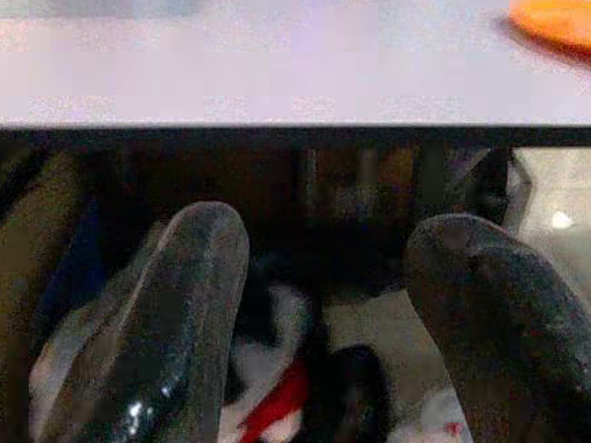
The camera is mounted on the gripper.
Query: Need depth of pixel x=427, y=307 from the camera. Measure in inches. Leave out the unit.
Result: 3.8
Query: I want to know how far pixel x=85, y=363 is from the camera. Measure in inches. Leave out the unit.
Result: 2.5
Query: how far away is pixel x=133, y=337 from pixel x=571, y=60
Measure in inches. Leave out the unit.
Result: 18.1
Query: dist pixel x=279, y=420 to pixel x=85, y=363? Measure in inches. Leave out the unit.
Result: 28.2
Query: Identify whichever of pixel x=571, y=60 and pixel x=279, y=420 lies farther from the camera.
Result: pixel x=279, y=420
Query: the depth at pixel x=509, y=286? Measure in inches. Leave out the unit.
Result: 2.7
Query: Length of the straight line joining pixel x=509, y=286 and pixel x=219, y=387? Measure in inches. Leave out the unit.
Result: 1.6
